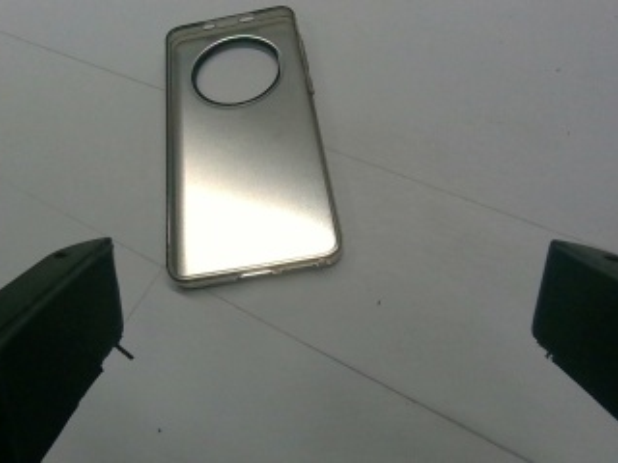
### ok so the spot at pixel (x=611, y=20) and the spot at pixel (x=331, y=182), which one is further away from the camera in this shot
The spot at pixel (x=611, y=20).

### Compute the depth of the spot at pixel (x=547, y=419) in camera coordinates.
15.7 cm.

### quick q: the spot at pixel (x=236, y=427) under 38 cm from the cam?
Yes.

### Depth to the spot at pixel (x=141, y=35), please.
27.1 cm.

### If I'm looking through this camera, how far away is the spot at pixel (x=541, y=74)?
23.1 cm.

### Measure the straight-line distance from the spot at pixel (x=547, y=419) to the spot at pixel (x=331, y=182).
13.2 cm.

